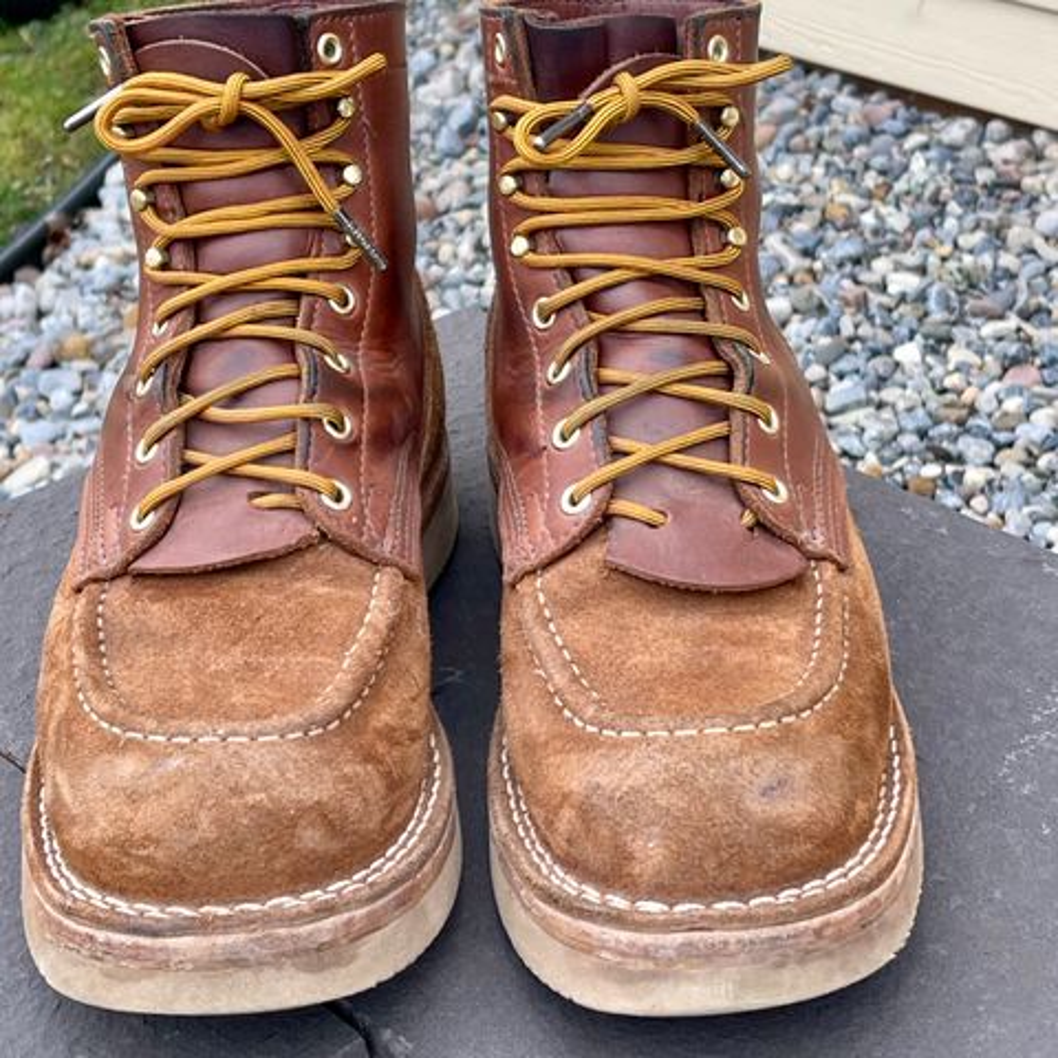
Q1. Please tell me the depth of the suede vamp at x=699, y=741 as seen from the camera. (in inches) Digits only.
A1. 23.8

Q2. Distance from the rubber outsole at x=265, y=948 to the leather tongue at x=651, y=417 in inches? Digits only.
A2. 7.5

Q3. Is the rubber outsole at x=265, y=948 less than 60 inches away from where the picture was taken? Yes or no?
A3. Yes

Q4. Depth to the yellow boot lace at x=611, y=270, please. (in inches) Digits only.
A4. 26.9

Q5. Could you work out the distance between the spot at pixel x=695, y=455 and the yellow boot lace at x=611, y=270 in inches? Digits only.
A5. 2.6

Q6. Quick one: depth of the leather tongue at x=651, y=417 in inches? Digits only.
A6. 26.3

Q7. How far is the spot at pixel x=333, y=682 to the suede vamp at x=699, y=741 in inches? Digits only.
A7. 4.1

